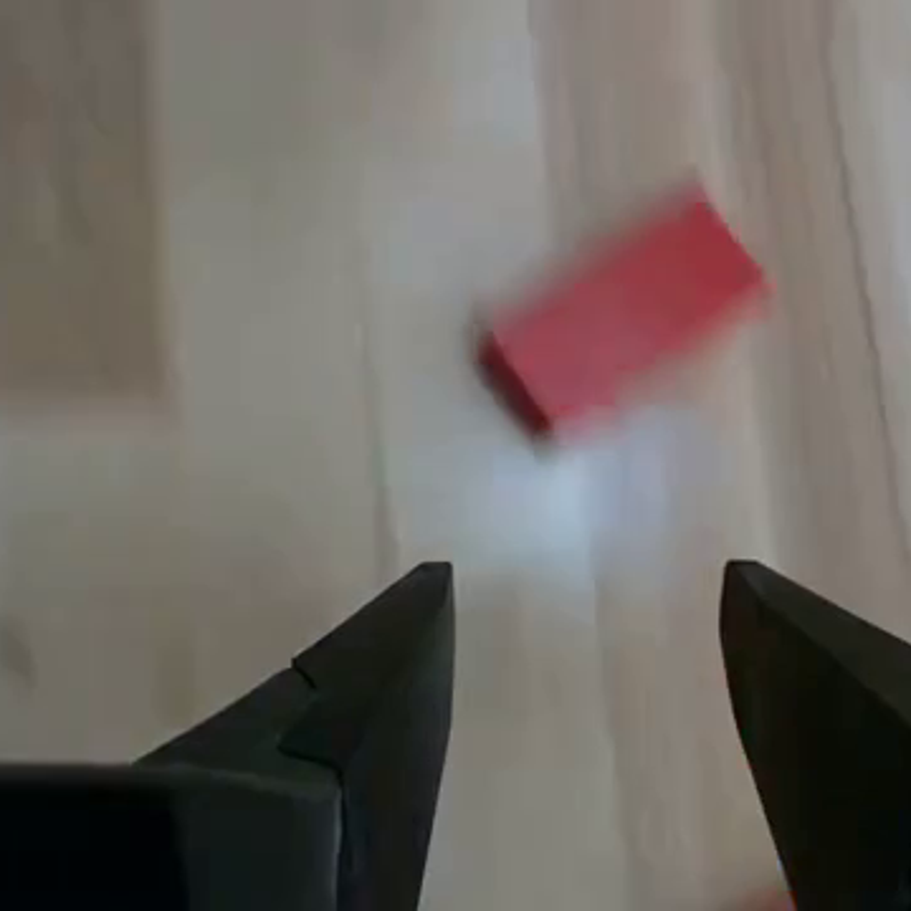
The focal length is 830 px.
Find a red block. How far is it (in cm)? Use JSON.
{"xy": [621, 312], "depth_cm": 17.8}
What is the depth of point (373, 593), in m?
0.178
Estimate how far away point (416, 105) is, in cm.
19.2
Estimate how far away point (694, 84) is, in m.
0.203
